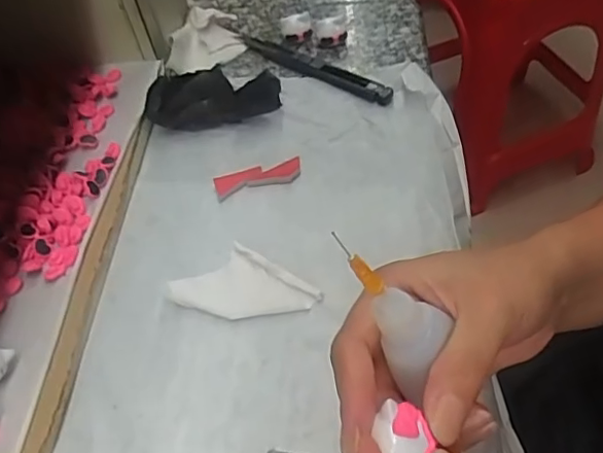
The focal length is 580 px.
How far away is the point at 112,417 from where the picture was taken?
0.996ft

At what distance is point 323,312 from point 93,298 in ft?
0.424

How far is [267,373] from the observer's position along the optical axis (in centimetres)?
30.9

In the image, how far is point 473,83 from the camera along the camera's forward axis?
106.9 centimetres

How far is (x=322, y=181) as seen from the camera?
393 millimetres

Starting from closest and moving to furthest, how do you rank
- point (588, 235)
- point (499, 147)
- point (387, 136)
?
1. point (588, 235)
2. point (387, 136)
3. point (499, 147)

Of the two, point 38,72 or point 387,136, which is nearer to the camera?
point 387,136

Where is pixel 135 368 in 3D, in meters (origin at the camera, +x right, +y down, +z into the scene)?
(-0.088, 0.076, 0.320)

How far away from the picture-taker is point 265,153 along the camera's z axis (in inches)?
15.98

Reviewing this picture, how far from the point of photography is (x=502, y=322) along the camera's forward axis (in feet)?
0.659

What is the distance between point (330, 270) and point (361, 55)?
0.215 m

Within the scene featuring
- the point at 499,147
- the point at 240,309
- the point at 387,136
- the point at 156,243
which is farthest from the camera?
the point at 499,147

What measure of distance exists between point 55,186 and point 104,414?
0.484 ft

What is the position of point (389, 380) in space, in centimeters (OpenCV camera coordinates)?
(3.3, 5.7, 21.4)

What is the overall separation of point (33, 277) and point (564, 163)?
4.320 ft

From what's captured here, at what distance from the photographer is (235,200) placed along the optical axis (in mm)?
386

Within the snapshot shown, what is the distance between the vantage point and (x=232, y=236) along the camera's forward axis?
0.368 m

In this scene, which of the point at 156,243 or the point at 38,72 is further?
the point at 38,72

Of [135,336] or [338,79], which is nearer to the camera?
[135,336]

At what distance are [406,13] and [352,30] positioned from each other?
59 mm

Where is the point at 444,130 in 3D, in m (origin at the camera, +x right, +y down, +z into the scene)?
(0.101, -0.068, 0.407)

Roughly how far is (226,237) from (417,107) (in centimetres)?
17.2

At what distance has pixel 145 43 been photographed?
1.438 feet
